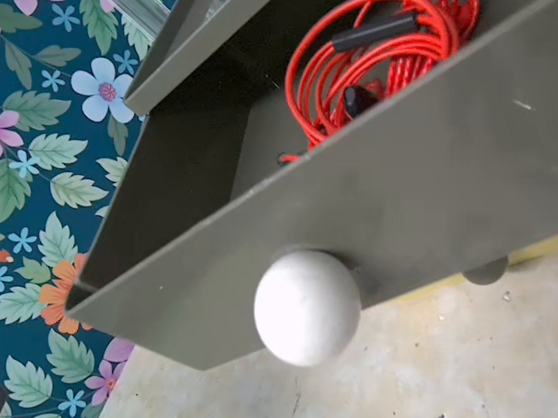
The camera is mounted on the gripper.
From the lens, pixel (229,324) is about 16.0 centimetres away.
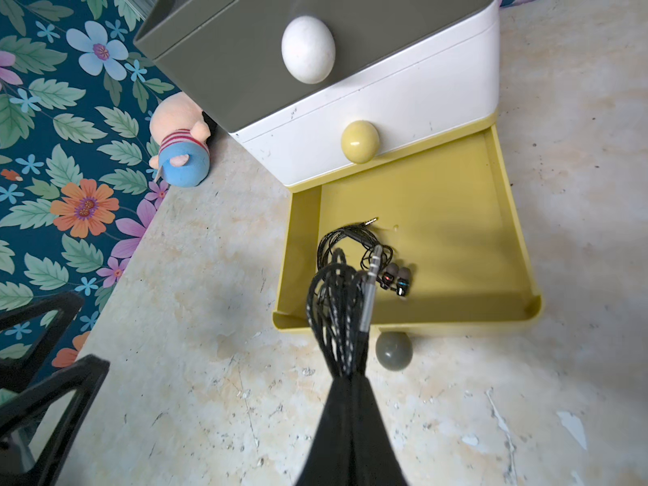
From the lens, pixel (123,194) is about 61.2 centimetres away.
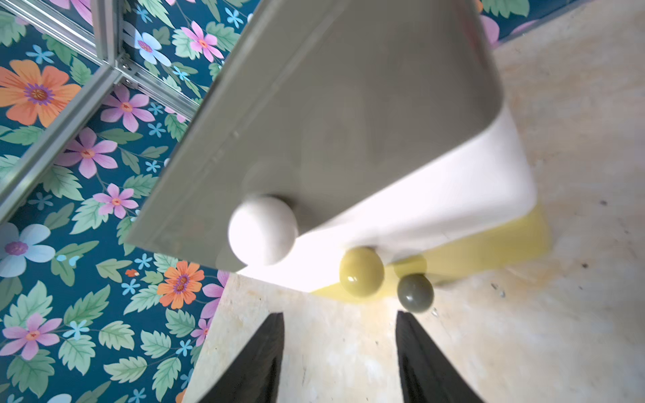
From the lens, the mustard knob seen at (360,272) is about 13.1 centimetres away.
